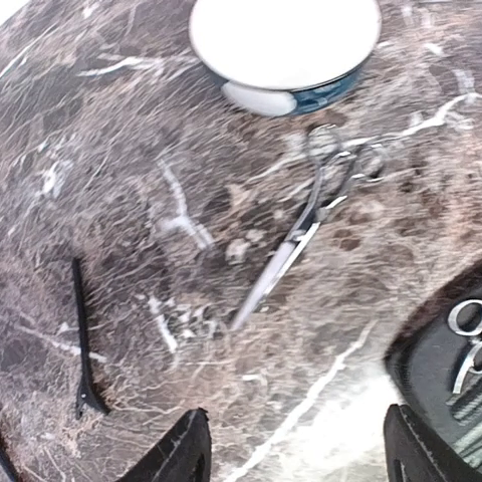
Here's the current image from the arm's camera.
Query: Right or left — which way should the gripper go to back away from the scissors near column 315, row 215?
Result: left
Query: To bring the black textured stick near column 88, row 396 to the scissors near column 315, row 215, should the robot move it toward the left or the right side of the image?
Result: right
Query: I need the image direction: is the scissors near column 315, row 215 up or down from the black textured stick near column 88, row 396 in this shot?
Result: up
